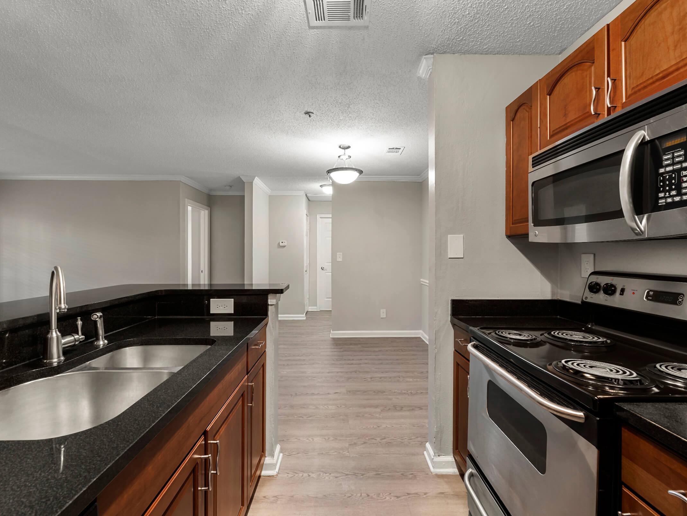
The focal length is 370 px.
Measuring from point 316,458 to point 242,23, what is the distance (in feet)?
8.17

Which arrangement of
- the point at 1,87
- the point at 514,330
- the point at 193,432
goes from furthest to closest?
the point at 1,87 → the point at 514,330 → the point at 193,432

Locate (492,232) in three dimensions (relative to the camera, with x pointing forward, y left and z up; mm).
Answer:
(2118, -864, 149)

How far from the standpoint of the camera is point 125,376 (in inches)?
48.6

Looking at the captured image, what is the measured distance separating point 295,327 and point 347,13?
16.8 feet

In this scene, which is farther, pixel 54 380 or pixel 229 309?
pixel 229 309

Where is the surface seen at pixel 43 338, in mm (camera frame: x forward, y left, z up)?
(1270, 1037, -278)

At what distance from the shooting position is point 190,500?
1.01m

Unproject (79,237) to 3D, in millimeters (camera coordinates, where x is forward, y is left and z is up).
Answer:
(5738, 4120, 316)

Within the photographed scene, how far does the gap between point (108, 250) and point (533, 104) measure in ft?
20.0

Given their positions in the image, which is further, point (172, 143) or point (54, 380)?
point (172, 143)

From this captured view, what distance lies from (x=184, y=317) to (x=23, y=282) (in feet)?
18.2

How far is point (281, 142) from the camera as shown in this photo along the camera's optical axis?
3887 mm

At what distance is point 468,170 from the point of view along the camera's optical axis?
2.11 meters

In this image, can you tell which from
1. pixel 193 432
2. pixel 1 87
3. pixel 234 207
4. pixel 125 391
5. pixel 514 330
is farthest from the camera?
pixel 234 207

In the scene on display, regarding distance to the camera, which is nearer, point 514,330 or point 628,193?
point 628,193

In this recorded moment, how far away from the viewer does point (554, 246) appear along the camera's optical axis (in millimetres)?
2136

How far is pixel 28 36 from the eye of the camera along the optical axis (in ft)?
6.68

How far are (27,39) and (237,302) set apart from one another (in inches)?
74.3

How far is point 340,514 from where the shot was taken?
177 cm

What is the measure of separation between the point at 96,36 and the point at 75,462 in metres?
2.30

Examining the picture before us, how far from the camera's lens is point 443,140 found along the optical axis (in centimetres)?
210

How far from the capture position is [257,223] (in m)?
5.95
